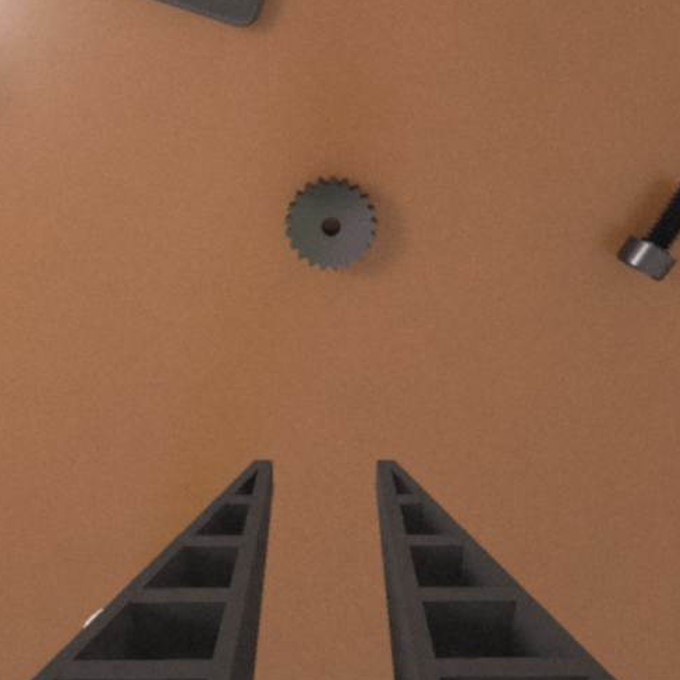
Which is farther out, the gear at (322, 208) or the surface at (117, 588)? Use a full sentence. Given the gear at (322, 208) and the surface at (117, 588), the farther one from the lens is the surface at (117, 588).
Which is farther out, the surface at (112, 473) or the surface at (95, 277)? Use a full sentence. Given the surface at (112, 473) and the surface at (95, 277), the farther one from the lens is the surface at (112, 473).
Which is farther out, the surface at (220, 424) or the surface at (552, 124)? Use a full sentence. Given the surface at (220, 424) and the surface at (552, 124), the farther one from the lens is the surface at (220, 424).
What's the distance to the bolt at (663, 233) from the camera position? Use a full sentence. The range from the camera to the bolt at (663, 233) is 11.2 in.
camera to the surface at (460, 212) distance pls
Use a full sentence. The distance from the camera to the surface at (460, 212) is 11.6 in.
